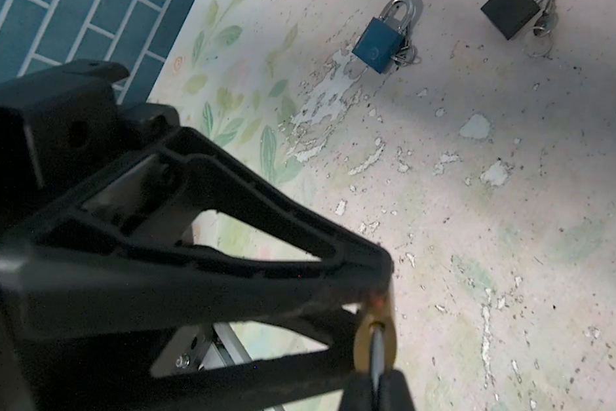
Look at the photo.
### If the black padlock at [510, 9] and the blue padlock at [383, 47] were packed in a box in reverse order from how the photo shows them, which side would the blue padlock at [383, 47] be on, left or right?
right

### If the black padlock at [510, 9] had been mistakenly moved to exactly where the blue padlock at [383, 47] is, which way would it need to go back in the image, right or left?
right

